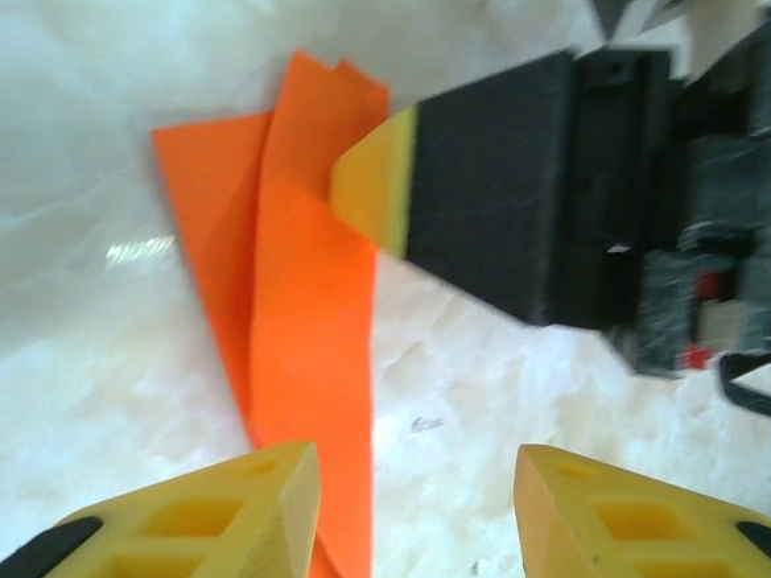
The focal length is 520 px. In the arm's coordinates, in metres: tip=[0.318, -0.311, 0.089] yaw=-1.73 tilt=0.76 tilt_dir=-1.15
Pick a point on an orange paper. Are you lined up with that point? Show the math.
Orange paper: at (283, 272)
Spot straight below the gripper: (262, 382)
Gap right in the image ~ 0.006 m
Gap up in the image ~ 0.031 m
Image right, in the arm's axes = (cos(yaw), sin(yaw)) = (cos(-1.73), sin(-1.73)) = (-0.159, -0.987)
Image up, in the arm's axes = (-sin(yaw), cos(yaw)) = (0.987, -0.159)
Move = gap right * image right + gap up * image up = 0.006 * (-0.159, -0.987) + 0.031 * (0.987, -0.159) = (0.030, -0.011) m
Target = tip + move = (0.318, -0.311) + (0.030, -0.011) = (0.348, -0.322) m
Length of the move = sqrt(0.030**2 + (-0.011)**2) = 0.032 m
Lined up (within 0.02 m)? 0.032 >= 0.02, so no
